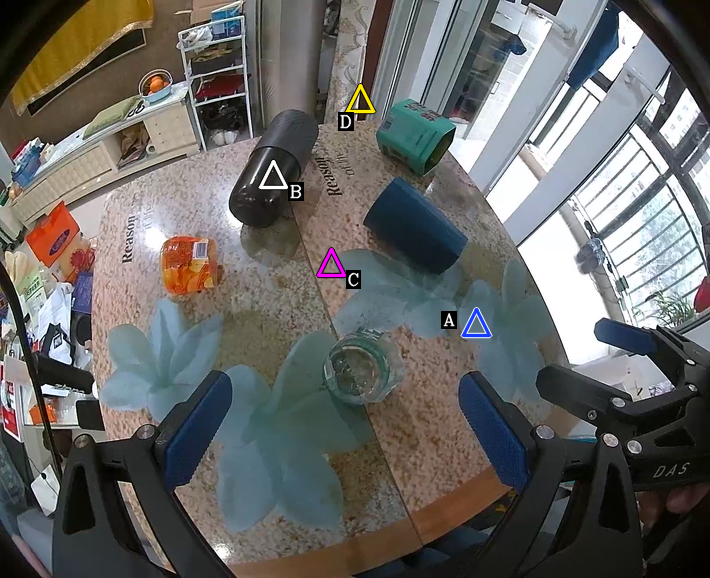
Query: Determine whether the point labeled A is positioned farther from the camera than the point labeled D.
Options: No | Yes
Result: No
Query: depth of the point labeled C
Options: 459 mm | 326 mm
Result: 326 mm
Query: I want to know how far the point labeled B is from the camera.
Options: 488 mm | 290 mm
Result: 290 mm
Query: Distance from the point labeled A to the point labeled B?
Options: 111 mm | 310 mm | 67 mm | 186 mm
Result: 310 mm
